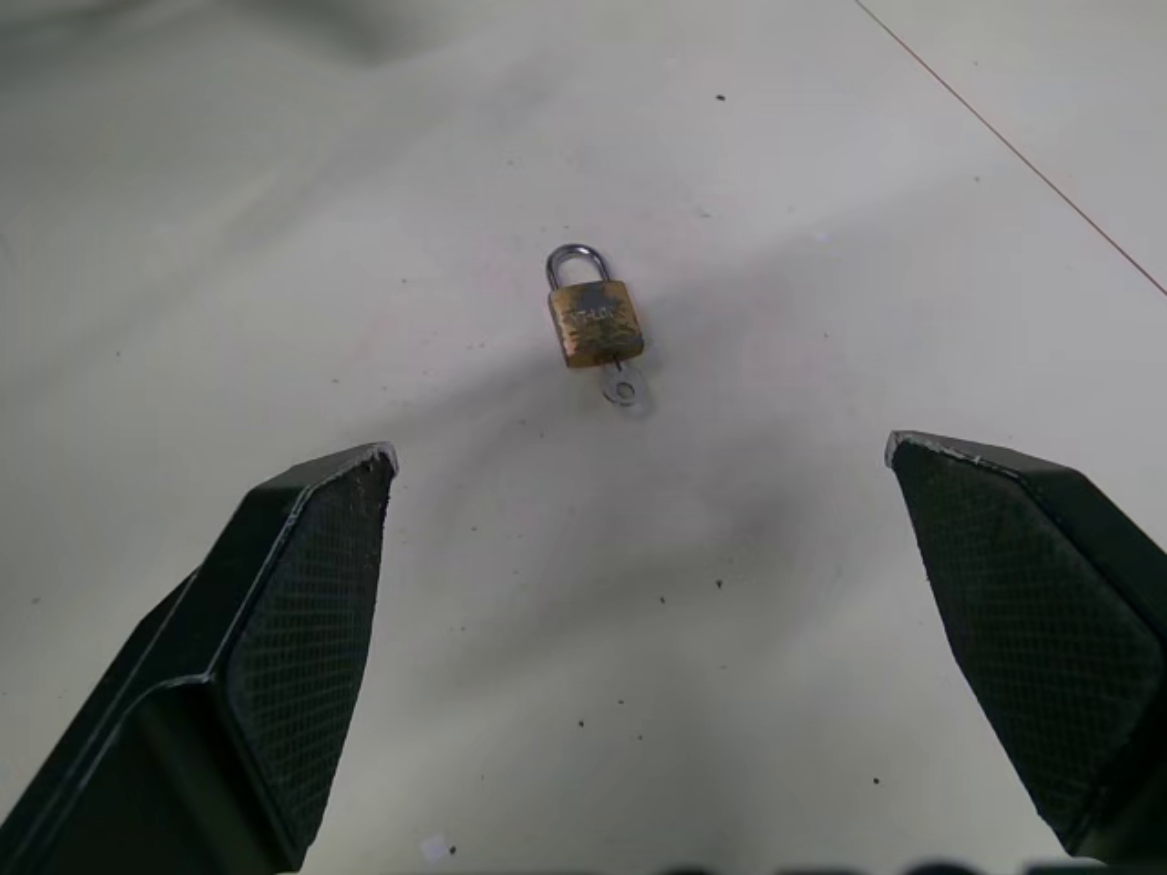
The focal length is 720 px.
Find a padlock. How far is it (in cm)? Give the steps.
Location: (593, 314)
Edge pixels: (553, 315), (628, 293)
Apparent span = sqrt((628 - 553)^2 + (315 - 293)^2) = 78 px
Actual span ≈ 2.4 cm
Distance = focal length * actual span / apparent span = 720 * 2.4 / 78 = 22.2 cm
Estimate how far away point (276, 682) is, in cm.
6.4
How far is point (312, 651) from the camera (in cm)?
7.2
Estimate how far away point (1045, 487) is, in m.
0.07
